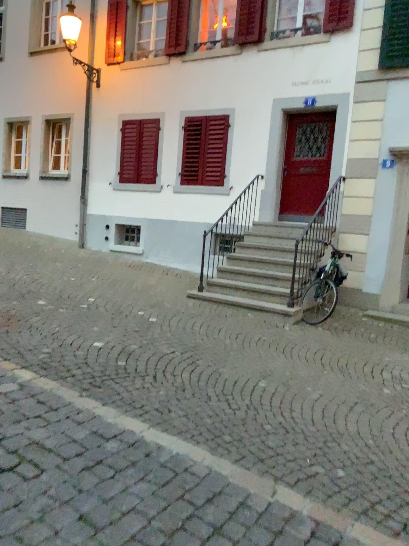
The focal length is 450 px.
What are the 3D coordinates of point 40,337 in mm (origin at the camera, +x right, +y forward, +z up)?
(-1584, 4383, -678)

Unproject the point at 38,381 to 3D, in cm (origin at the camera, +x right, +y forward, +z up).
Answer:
(-123, 336, -85)

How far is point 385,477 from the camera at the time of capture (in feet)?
9.12

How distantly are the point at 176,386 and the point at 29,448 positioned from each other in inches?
57.6

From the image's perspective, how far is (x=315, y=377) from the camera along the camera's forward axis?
4.38 m

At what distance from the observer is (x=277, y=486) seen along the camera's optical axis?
252 cm

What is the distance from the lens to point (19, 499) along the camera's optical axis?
202 centimetres

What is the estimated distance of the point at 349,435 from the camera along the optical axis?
3.27 m

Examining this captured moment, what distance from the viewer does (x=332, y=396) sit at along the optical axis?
3.95m

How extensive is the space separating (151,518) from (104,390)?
1.48 metres

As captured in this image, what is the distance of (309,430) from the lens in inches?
128

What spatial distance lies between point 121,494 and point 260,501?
715mm

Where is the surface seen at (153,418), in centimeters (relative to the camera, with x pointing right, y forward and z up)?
(-34, 309, -103)

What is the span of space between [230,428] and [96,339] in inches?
77.5

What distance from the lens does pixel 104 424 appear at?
2.88 meters

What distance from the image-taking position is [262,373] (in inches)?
169
